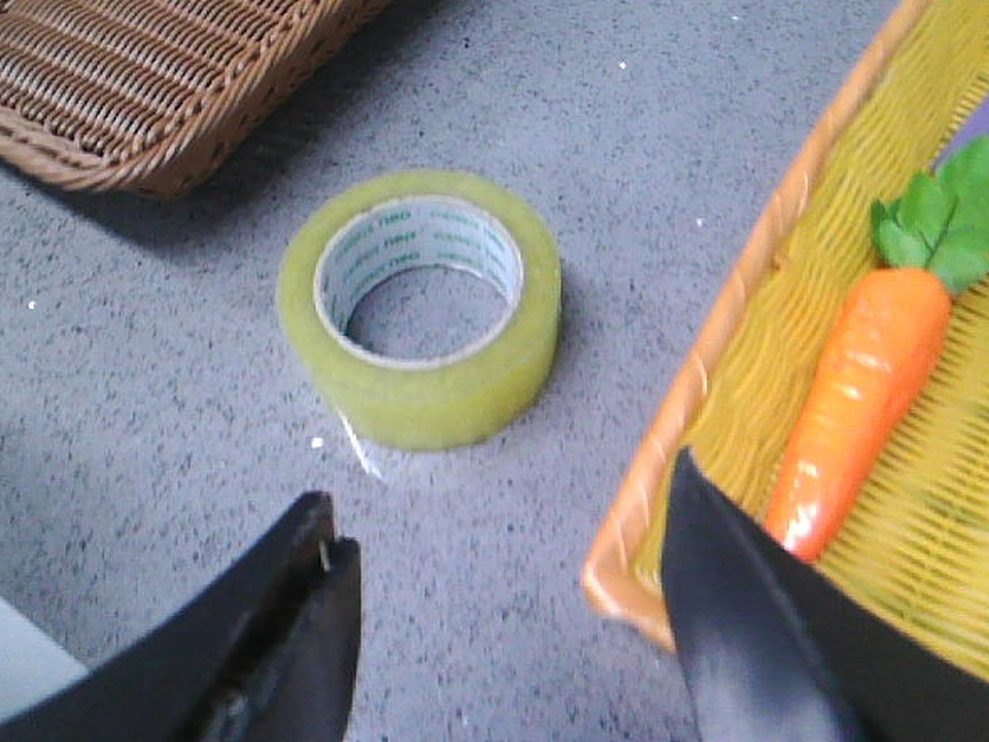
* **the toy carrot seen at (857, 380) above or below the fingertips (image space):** above
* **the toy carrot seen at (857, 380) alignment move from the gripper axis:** 5.1 in right, 2.2 in down
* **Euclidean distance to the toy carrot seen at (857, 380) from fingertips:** 8.9 in
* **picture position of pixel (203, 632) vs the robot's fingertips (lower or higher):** lower
